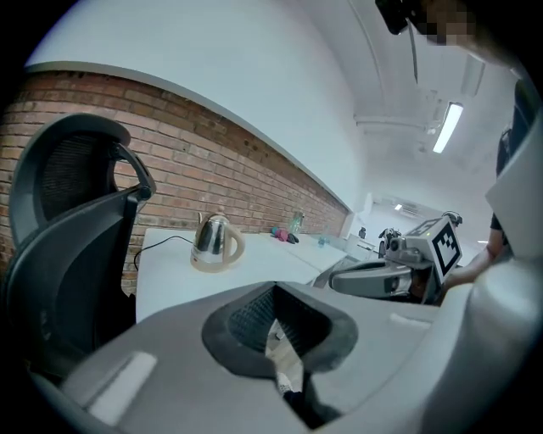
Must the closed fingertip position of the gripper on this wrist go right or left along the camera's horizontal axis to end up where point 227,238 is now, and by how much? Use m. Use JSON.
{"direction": "left", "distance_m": 0.174}

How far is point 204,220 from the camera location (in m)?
0.424

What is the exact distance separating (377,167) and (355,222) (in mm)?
1765

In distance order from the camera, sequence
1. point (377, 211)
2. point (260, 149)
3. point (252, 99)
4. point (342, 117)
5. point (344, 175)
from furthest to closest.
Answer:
point (377, 211) → point (344, 175) → point (342, 117) → point (260, 149) → point (252, 99)

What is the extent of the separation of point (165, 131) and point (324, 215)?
2.146 m

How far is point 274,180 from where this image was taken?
3.481ft

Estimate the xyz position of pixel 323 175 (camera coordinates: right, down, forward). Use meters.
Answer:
(0.561, -0.471, 1.365)

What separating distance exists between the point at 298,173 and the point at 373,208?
5.884 metres

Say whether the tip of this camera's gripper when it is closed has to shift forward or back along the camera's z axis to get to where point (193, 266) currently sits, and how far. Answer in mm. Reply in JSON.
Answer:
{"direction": "forward", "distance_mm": 307}

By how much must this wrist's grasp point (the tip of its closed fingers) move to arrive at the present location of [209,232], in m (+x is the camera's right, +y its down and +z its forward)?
(-0.232, 0.001, 0.308)

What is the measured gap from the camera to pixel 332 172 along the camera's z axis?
1511 millimetres

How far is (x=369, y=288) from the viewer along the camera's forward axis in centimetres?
12.0

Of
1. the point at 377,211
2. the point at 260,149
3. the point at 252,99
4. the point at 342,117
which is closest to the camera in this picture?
the point at 252,99

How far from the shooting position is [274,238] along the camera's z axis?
1.088 meters

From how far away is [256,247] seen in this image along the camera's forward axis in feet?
2.607

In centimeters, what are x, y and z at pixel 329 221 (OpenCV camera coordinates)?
(105.2, 8.5, 232.3)

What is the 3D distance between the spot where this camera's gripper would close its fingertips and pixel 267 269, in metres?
0.519

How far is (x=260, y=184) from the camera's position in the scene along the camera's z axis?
977 mm

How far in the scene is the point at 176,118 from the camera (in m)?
0.461

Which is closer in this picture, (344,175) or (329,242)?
(329,242)

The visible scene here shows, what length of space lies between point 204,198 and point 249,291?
0.756 meters

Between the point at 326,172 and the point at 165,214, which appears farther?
the point at 326,172

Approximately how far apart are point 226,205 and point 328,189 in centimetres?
135.9

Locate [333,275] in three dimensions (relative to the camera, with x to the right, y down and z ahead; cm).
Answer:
(8.0, 7.8, 15.4)

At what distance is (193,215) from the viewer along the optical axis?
2.263ft

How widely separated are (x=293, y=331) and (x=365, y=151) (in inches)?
151.71

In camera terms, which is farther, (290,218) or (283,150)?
(290,218)
